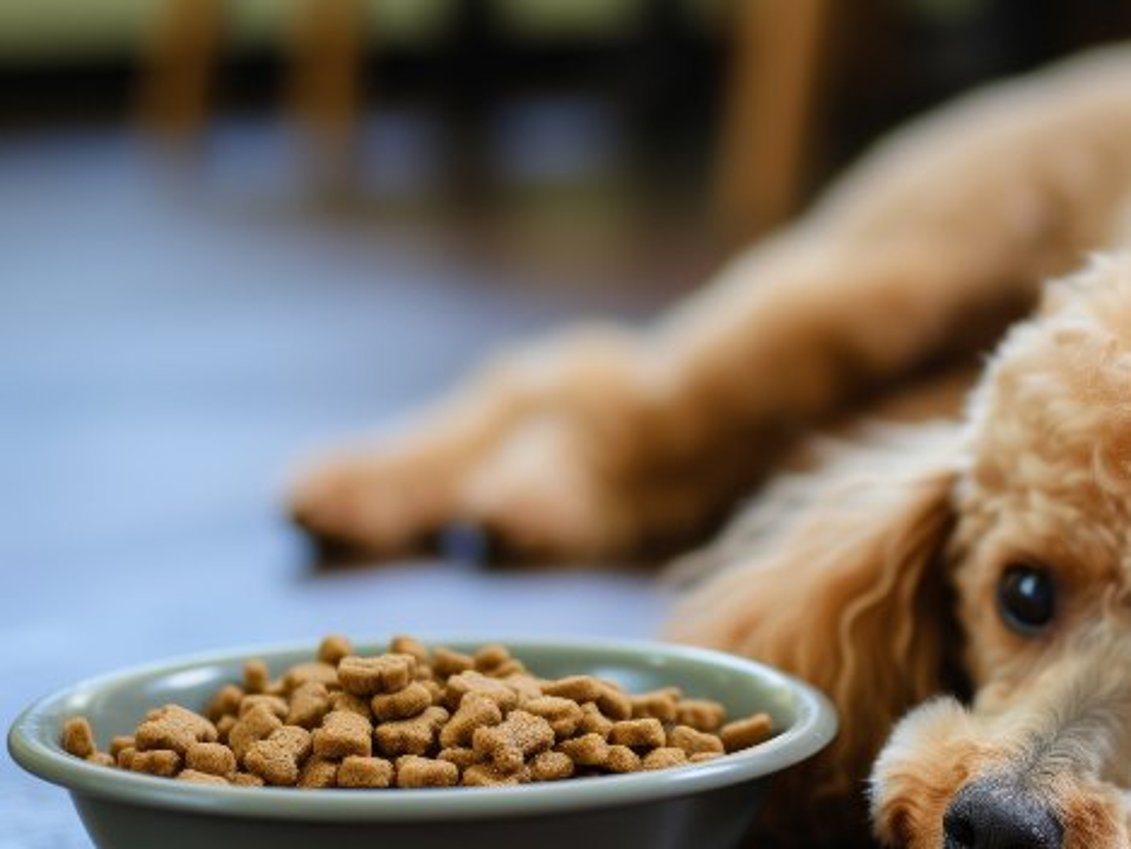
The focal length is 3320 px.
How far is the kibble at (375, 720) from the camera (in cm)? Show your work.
Edges: (66, 724), (778, 724)
Actual size ~ 14.7 cm
Size in the image = 778 - 66 = 712 px
Depth = focal length * actual size / size in the image = 3320 * 14.7 / 712 = 68.5 cm
